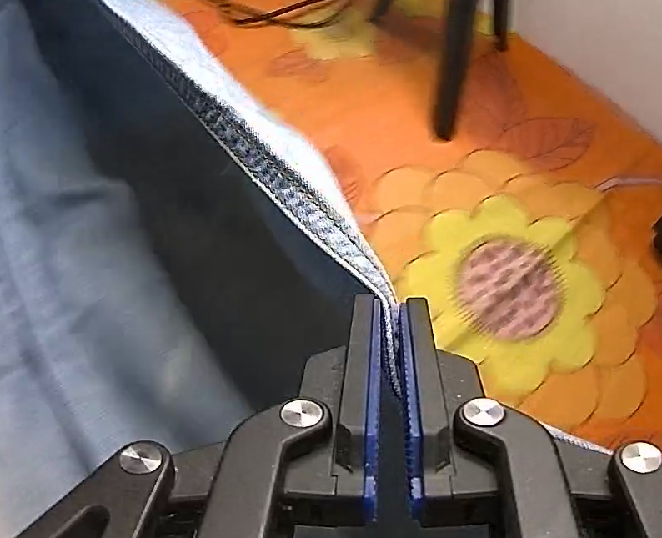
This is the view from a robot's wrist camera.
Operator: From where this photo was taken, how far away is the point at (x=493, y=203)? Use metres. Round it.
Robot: 0.25 metres.
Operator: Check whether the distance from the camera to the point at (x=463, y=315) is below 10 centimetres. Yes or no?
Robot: No.
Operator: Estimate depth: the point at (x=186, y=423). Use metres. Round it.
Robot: 0.18 metres.
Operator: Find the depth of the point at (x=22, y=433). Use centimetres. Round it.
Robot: 17 centimetres.
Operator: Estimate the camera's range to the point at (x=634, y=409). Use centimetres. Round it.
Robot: 19 centimetres.
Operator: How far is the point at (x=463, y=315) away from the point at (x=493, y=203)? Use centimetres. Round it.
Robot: 7 centimetres.
